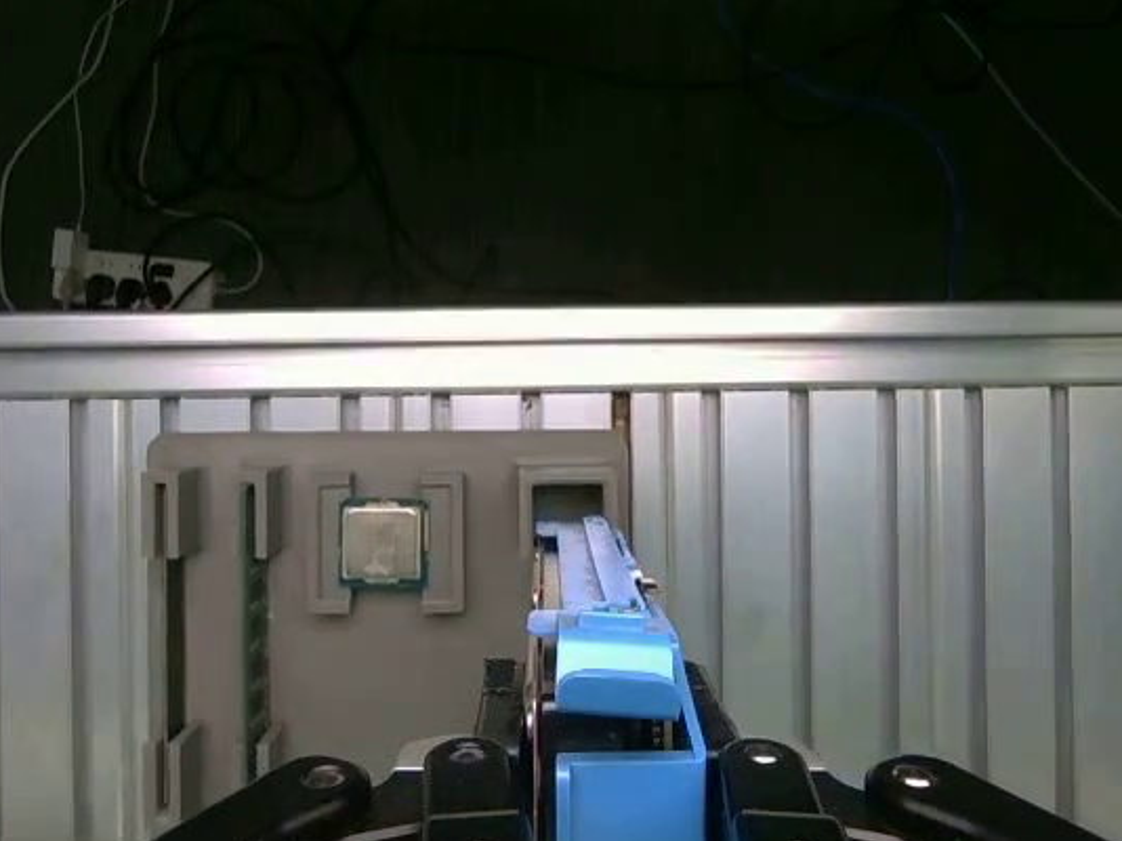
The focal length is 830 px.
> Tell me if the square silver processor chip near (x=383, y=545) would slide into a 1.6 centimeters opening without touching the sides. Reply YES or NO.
NO
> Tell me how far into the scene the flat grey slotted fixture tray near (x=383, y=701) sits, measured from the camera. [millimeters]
about 358 millimeters
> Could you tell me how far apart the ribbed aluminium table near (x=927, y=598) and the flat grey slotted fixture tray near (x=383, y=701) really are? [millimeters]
about 246 millimeters
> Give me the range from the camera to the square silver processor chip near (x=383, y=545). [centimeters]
about 34.7 centimeters
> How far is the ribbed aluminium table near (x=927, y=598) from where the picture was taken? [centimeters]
about 37.3 centimeters
